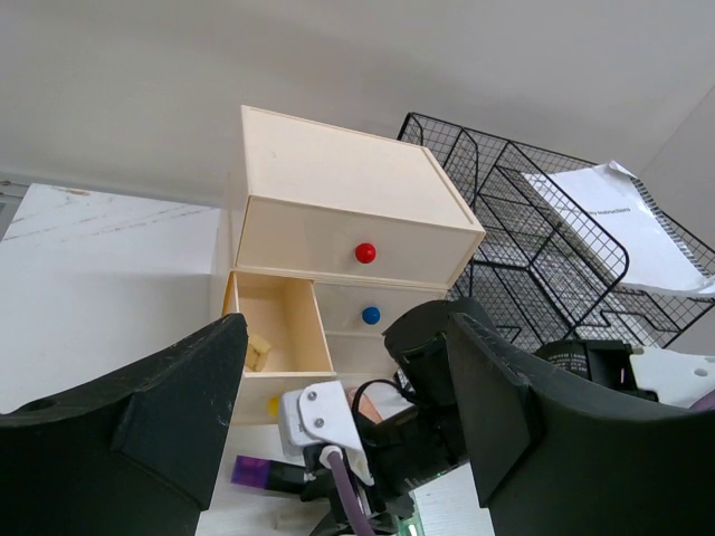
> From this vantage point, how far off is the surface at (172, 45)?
approx. 56.3 cm
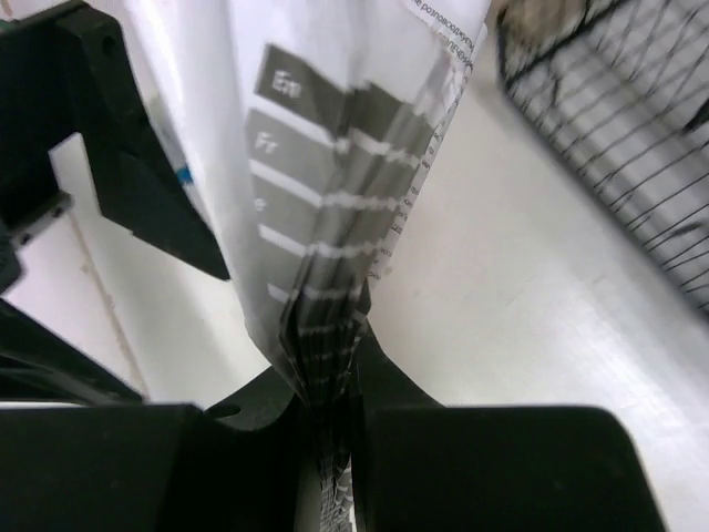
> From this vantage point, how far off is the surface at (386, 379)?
approx. 9.0 cm
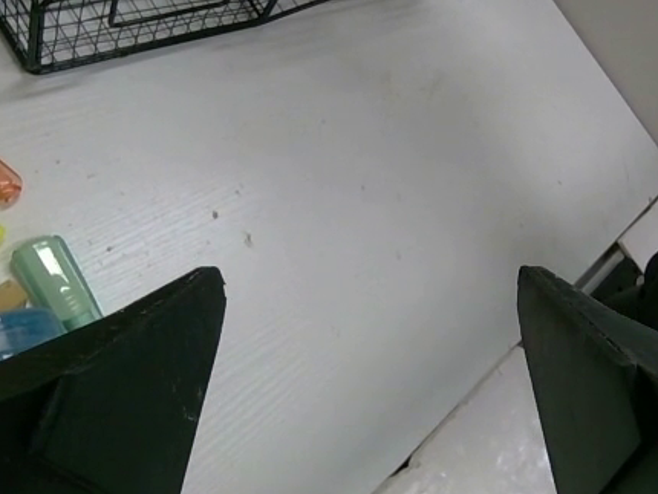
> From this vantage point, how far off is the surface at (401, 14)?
approx. 56.9 cm
